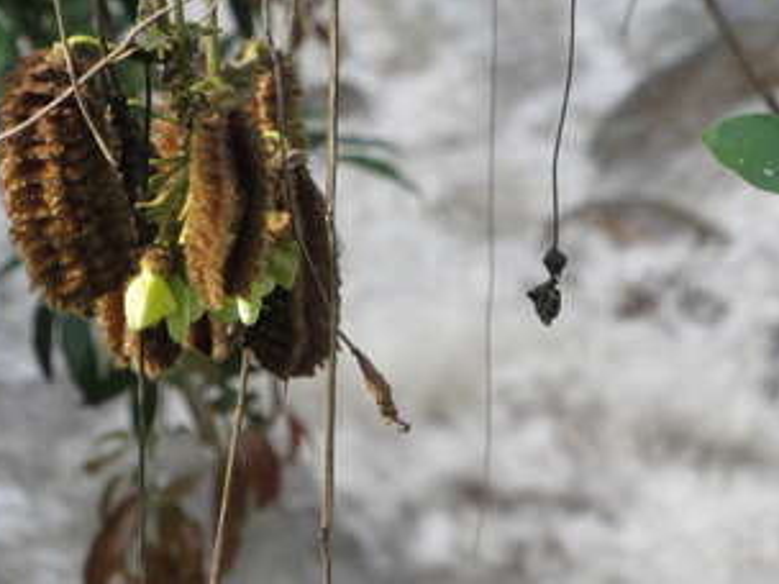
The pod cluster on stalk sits 131 cm from the camera.
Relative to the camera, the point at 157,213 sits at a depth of 132 cm.
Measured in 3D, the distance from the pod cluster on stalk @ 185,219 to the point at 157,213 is 2 cm.
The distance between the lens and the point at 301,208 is 133 cm.
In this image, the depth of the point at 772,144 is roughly 136 cm.
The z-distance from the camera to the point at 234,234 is 127 cm.
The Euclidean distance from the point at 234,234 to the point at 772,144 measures 27 cm.
